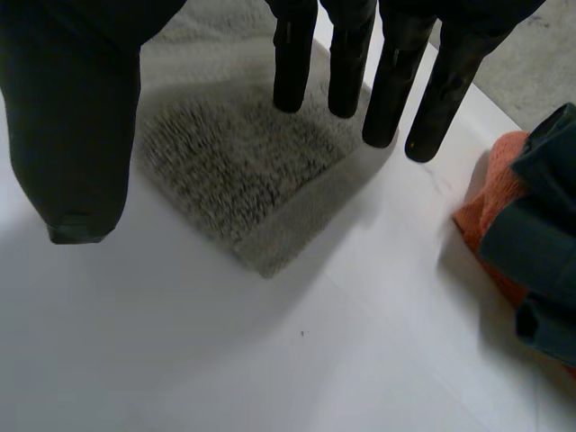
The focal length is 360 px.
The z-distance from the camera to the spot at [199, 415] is 4.0 inches.
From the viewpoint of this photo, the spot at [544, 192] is 6.6 inches away.
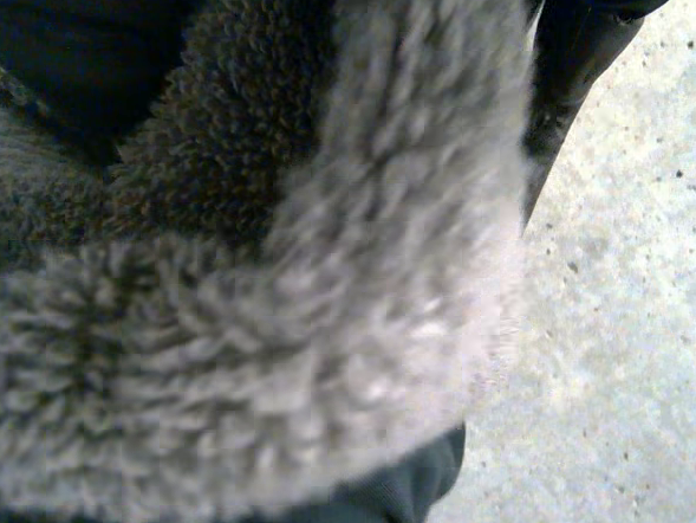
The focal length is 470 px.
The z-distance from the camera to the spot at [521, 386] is 21.5 inches.
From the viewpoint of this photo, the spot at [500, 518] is 22.3 inches away.
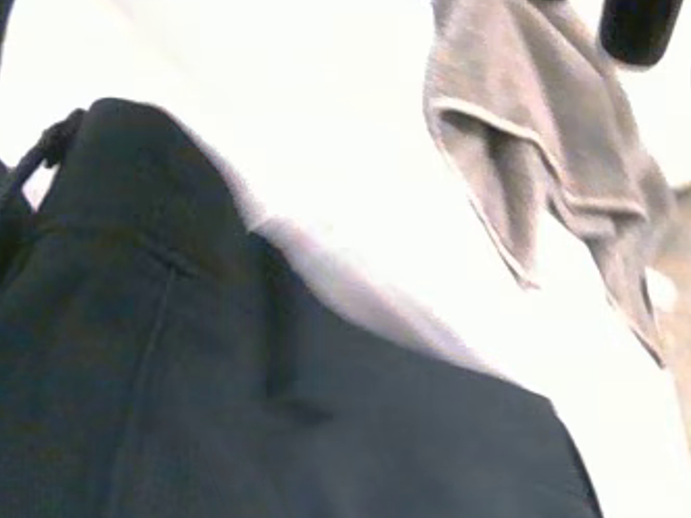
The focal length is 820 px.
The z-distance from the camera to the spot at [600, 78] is 25.6 inches.
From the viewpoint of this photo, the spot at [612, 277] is 25.9 inches away.
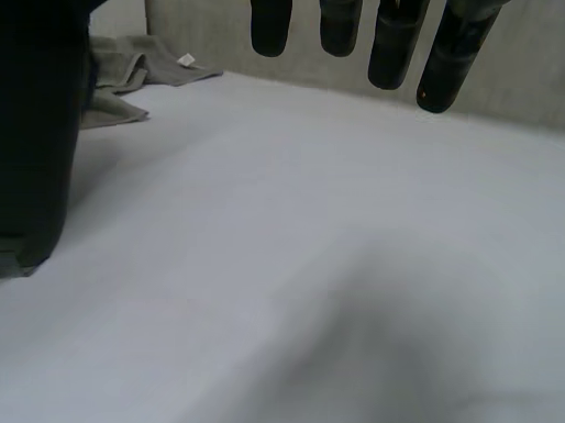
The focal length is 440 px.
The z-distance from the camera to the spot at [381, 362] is 9.0 inches.
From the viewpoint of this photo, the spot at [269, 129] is 21.8 inches away.
